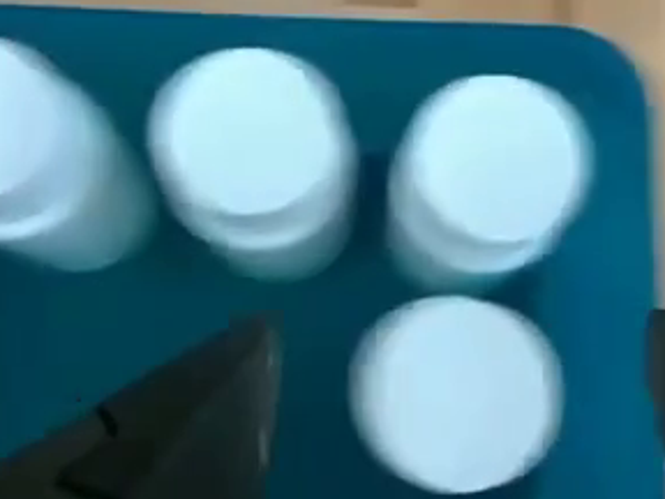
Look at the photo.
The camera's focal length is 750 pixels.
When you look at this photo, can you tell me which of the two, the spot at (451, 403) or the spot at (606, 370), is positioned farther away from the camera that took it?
spot at (606, 370)
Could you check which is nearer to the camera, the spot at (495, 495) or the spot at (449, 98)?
spot at (449, 98)
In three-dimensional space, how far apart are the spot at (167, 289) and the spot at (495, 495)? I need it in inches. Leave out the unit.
4.2
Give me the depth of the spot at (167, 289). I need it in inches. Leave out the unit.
8.6
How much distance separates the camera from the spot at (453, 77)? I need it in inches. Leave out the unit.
6.6
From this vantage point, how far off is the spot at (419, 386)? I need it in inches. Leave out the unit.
5.5
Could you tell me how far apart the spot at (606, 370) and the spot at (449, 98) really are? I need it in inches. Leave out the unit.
2.7
